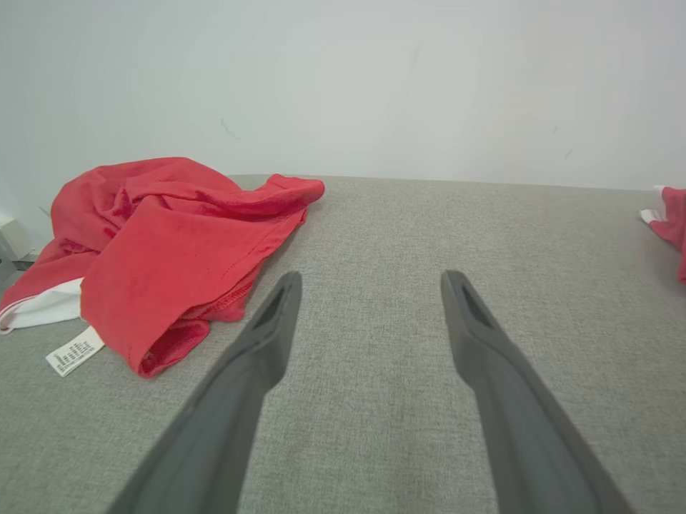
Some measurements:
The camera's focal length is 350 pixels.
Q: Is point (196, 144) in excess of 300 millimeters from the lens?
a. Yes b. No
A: a
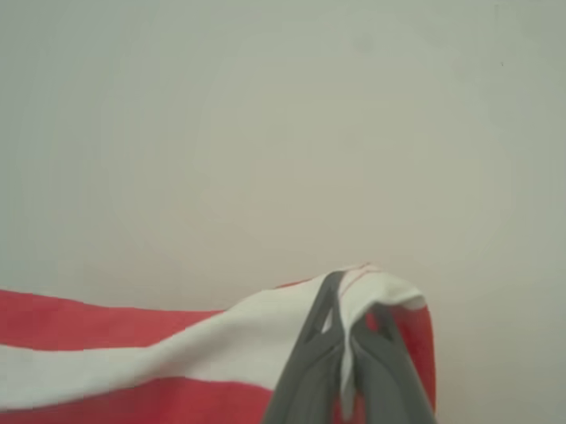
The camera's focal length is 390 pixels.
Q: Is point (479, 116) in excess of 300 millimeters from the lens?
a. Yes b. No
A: b
